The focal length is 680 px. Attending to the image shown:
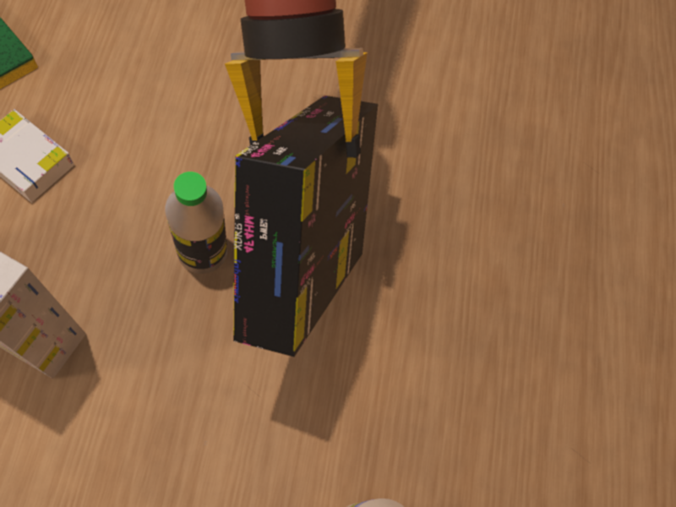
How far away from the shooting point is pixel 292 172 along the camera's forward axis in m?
0.502

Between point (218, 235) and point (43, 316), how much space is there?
0.183 meters

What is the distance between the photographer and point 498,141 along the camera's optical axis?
88.8 cm

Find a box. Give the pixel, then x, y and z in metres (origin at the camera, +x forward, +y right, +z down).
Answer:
(297,223), at (0.519, -0.030, -0.023)

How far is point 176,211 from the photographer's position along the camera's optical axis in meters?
0.659

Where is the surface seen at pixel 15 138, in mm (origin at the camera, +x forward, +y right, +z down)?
(780, -368, -132)

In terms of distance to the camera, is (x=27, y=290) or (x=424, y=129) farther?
(x=424, y=129)

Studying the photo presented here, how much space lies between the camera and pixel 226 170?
828 millimetres

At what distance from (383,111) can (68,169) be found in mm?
393

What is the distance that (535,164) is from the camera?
881 mm

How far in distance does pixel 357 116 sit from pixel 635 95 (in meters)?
0.539

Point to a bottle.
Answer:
(197, 224)

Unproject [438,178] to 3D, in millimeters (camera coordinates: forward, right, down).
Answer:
(857, 127, -94)

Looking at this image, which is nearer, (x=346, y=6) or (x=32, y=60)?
(x=32, y=60)

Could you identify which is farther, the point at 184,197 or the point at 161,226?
the point at 161,226

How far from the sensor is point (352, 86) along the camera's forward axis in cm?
55.3

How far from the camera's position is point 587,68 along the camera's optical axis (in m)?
0.949

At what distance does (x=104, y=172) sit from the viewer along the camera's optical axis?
0.809 meters

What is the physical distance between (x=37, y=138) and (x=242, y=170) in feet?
1.276
